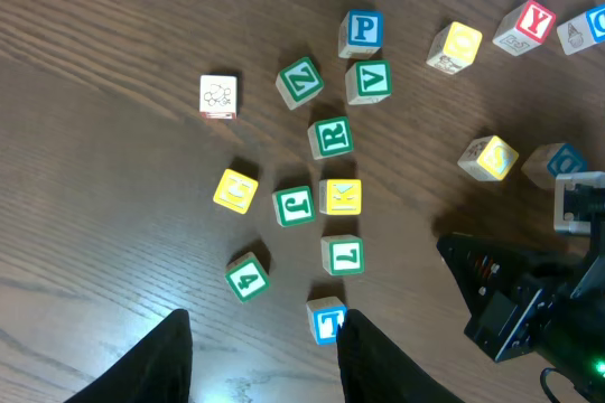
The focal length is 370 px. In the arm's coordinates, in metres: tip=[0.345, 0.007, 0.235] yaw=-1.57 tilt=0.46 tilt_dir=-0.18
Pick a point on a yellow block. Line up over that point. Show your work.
Yellow block: pixel (233, 194)
Going straight down, the gripper lands at: (237, 237)
Gap right in the picture ≈ -0.005 m
Gap up in the picture ≈ 0.039 m
Picture right, in the arm's axes = (cos(yaw), sin(yaw)) = (cos(-1.57), sin(-1.57)) = (0.001, -1.000)
Picture up, in the arm's axes = (-sin(yaw), cos(yaw)) = (1.000, 0.001)
Move = gap right · picture right + gap up · picture up = -0.005 · (0.001, -1.000) + 0.039 · (1.000, 0.001) = (0.039, 0.005) m
New position = tip + move = (0.345, 0.007) + (0.039, 0.005) = (0.384, 0.012) m
Length of the move = √(0.039² + 0.005²) = 0.039 m
Lined up before moving (within 0.02 m)? 0.039 ≥ 0.02, so no
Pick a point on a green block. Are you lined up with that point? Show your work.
Green block: pixel (294, 203)
Going straight down, the gripper lands at: (237, 237)
Gap right in the picture ≈ 0.046 m
Gap up in the picture ≈ 0.032 m
Picture right, in the arm's axes = (cos(yaw), sin(yaw)) = (cos(-1.57), sin(-1.57)) = (0.001, -1.000)
Picture up, in the arm's axes = (-sin(yaw), cos(yaw)) = (1.000, 0.001)
Move = gap right · picture right + gap up · picture up = 0.046 · (0.001, -1.000) + 0.032 · (1.000, 0.001) = (0.032, -0.046) m
New position = tip + move = (0.345, 0.007) + (0.032, -0.046) = (0.377, -0.039) m
Length of the move = √(0.032² + (-0.046)²) = 0.056 m
Lined up (within 0.02 m)? 0.056 ≥ 0.02, so no
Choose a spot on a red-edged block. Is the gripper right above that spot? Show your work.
Red-edged block: pixel (524, 27)
Going straight down, the gripper lands at: (237, 237)
Gap right in the picture ≈ 0.251 m
Gap up in the picture ≈ 0.190 m
Picture right, in the arm's axes = (cos(yaw), sin(yaw)) = (cos(-1.57), sin(-1.57)) = (0.001, -1.000)
Picture up, in the arm's axes = (-sin(yaw), cos(yaw)) = (1.000, 0.001)
Move = gap right · picture right + gap up · picture up = 0.251 · (0.001, -1.000) + 0.190 · (1.000, 0.001) = (0.190, -0.251) m
New position = tip + move = (0.345, 0.007) + (0.190, -0.251) = (0.535, -0.244) m
Length of the move = √(0.190² + (-0.251)²) = 0.315 m
Lined up (within 0.02 m)? 0.315 ≥ 0.02, so no
